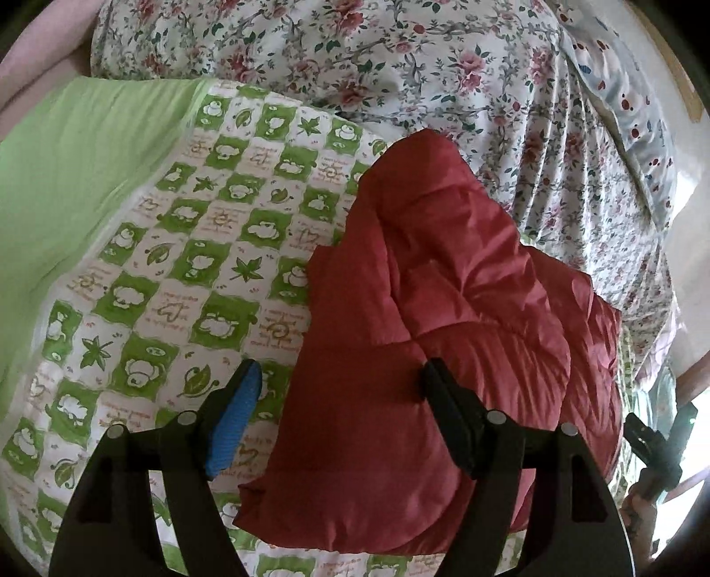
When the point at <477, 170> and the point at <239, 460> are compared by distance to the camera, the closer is the point at <239, 460>.
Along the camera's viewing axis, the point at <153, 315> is 161 millimetres out.
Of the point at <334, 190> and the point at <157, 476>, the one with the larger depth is the point at <334, 190>.
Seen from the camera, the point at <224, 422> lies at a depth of 72 millimetres.
